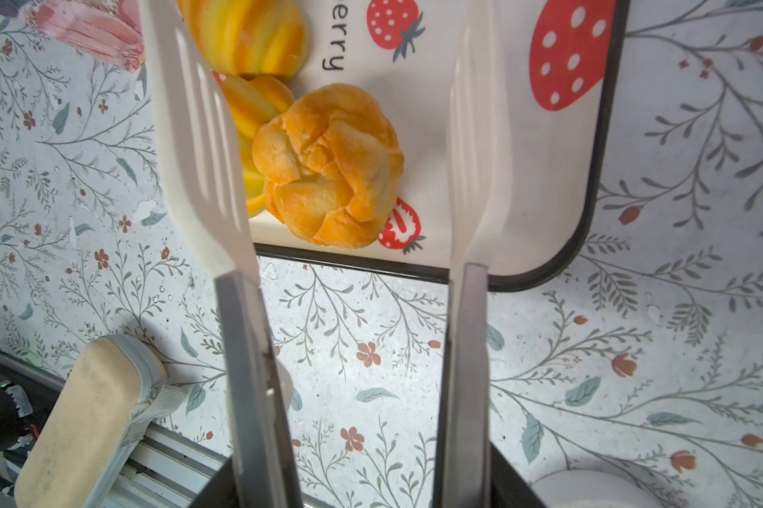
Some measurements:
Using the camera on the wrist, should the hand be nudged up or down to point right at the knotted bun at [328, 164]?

Shift up, then it points at the knotted bun at [328, 164].

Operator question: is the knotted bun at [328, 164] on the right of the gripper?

no

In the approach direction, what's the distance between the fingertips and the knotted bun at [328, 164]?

Something like 116 mm.

